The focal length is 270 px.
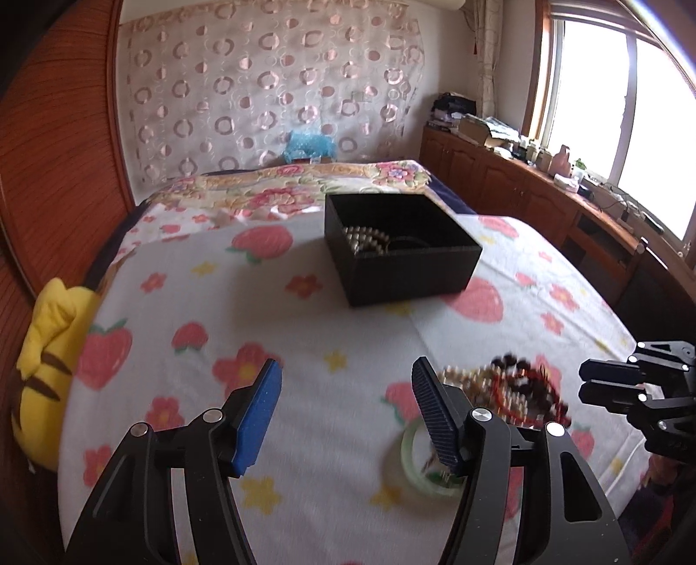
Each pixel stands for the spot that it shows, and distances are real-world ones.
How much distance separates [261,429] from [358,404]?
102mm

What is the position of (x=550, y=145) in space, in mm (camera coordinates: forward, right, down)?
(1305, 1496, -1110)

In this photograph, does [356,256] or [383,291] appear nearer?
[356,256]

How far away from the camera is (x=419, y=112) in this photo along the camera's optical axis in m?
1.797

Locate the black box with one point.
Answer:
(400,248)

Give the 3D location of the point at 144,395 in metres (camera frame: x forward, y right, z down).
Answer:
(0.153, -0.158, 0.077)

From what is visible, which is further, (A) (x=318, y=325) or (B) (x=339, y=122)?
(B) (x=339, y=122)

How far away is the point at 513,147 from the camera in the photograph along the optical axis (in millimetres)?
1372

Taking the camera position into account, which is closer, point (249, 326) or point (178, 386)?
point (178, 386)

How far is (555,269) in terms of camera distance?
32.3 cm

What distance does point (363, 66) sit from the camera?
4.711ft

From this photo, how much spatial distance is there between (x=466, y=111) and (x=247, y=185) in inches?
69.71

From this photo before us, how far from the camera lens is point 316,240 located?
31.5cm

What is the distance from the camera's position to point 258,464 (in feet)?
0.442

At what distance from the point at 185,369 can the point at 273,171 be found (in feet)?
4.216

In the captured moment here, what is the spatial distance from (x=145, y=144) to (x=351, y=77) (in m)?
1.619

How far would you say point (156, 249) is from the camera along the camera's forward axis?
0.946 ft

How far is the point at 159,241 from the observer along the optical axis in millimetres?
301
